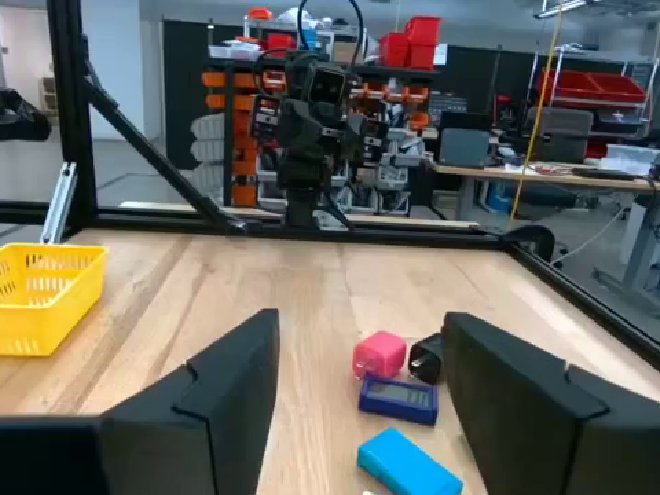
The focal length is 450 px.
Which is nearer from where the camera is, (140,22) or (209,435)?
(209,435)

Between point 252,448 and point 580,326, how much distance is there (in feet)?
1.841

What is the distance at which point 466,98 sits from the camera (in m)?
4.719

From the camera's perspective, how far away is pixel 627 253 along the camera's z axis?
3.085 metres

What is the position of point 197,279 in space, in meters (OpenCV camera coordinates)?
(-0.171, 0.042, 0.572)

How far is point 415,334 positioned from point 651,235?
3064 millimetres

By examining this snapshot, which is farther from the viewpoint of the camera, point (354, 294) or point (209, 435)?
point (354, 294)

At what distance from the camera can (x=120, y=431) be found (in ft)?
0.123

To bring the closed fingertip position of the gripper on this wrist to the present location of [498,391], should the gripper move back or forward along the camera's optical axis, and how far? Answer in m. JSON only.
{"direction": "back", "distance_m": 0.029}

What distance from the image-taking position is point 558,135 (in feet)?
9.391

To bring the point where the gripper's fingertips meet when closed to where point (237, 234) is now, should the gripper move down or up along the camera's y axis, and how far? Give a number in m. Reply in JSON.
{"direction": "up", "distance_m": 0.041}

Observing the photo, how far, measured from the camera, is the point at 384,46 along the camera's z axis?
233.2 cm

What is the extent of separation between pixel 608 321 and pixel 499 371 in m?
0.559

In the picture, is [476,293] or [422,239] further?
[422,239]

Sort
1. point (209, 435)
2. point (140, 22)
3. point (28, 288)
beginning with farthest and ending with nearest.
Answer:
point (140, 22) > point (28, 288) > point (209, 435)

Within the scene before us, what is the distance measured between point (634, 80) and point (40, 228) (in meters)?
5.430

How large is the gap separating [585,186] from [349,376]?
2.394 metres

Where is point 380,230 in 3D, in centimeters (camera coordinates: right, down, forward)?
(8.9, -3.0, 80.3)

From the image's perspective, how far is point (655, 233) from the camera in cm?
283.9

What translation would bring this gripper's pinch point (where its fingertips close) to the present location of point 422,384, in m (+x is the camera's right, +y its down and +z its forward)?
(0.076, 0.104, 0.296)

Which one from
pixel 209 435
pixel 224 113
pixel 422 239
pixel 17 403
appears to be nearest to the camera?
pixel 209 435

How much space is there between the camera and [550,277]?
2.189 feet

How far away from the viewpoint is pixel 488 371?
83mm

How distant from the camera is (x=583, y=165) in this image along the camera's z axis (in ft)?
9.207

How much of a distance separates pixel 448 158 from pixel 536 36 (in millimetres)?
3257

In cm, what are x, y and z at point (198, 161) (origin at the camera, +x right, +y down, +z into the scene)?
(-82.4, -53.8, 279.3)

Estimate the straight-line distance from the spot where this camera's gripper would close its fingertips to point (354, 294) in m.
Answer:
0.462
